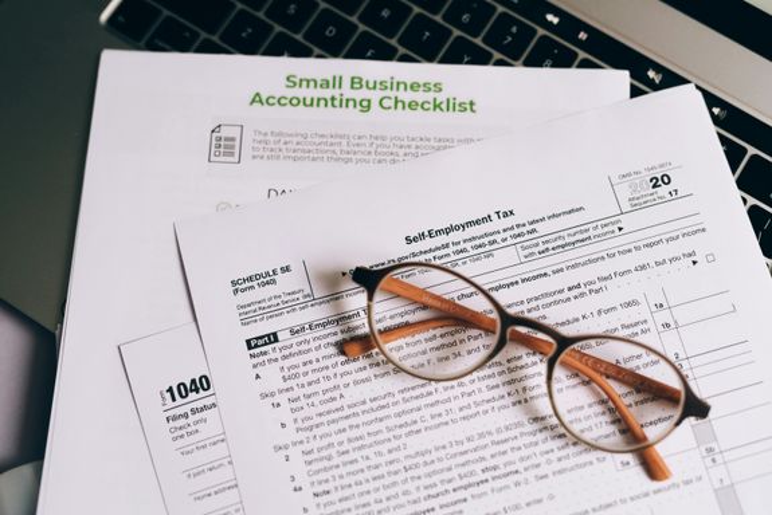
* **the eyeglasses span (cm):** 13.6
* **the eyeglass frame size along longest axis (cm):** 13.5
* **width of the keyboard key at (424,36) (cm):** 1.7
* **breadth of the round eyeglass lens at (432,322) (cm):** 4.8
